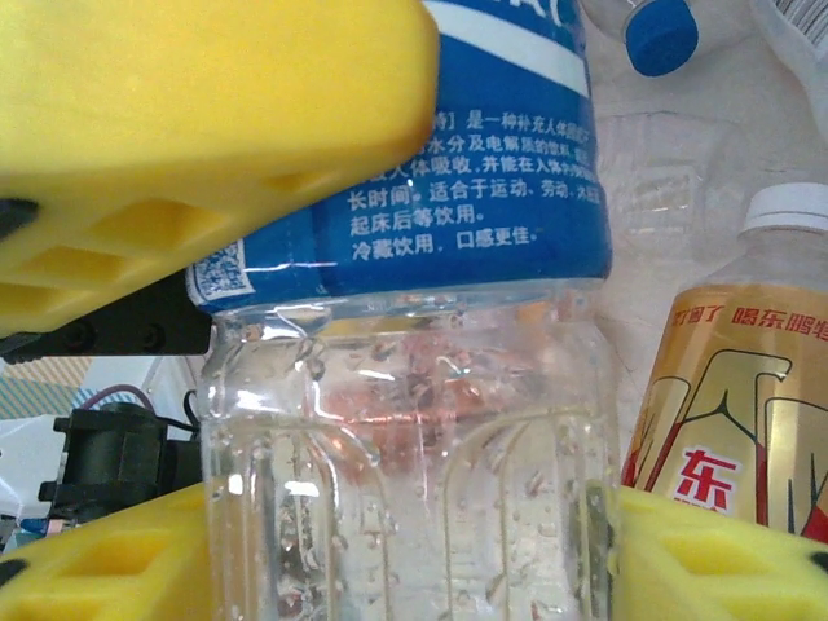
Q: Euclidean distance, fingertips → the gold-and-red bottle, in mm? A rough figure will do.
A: 112 millimeters
